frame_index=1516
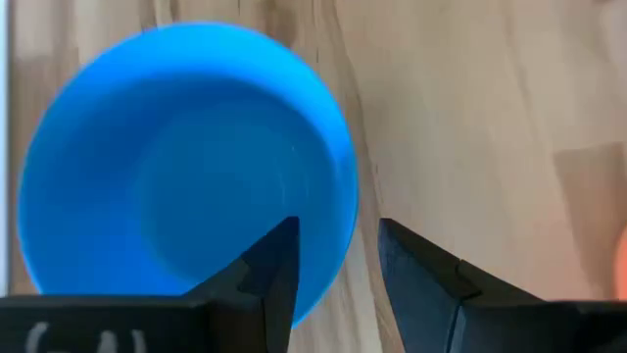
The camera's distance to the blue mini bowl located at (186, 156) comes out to 14cm.
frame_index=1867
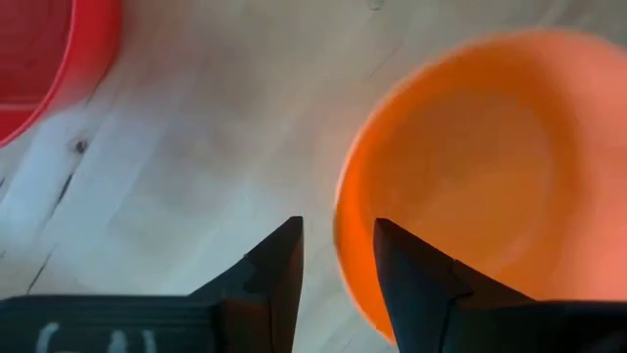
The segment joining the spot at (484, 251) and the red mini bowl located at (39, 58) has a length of 22cm.
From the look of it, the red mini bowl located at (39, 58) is 13cm from the camera.
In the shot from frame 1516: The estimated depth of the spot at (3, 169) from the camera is 14cm.
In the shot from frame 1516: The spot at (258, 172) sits 14cm from the camera.
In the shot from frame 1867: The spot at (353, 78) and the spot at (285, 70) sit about 3cm from each other.
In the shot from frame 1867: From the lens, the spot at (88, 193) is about 14cm away.
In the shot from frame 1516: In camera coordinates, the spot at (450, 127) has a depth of 13cm.
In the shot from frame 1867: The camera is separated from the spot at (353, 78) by 14cm.
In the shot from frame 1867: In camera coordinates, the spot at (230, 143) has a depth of 14cm.
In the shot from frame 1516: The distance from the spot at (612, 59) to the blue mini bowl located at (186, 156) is 19cm.
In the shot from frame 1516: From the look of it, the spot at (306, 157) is 14cm from the camera.
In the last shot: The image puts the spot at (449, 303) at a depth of 6cm.
